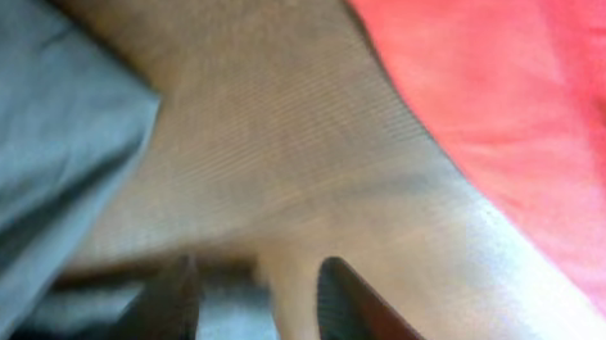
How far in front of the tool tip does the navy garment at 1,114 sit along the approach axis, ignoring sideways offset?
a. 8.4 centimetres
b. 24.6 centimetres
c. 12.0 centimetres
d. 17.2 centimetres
c

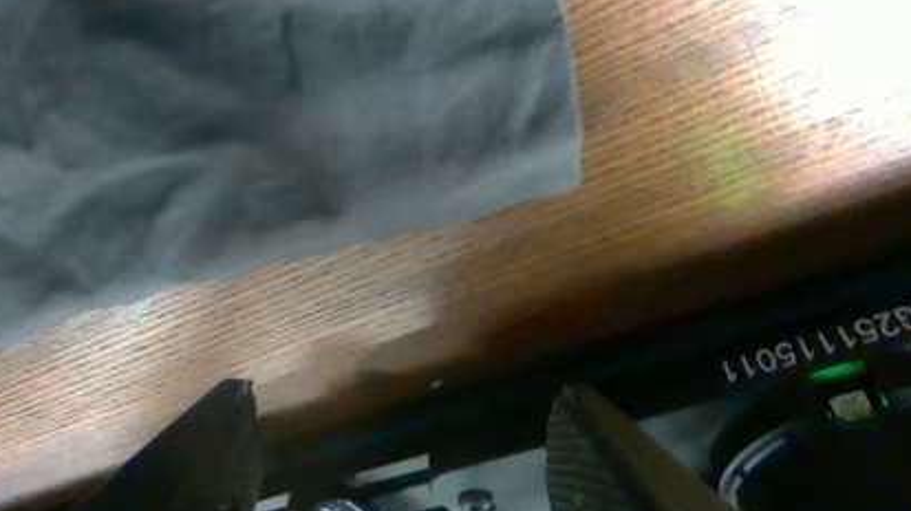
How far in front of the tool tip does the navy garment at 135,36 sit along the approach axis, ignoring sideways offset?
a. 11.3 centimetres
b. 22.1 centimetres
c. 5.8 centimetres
c

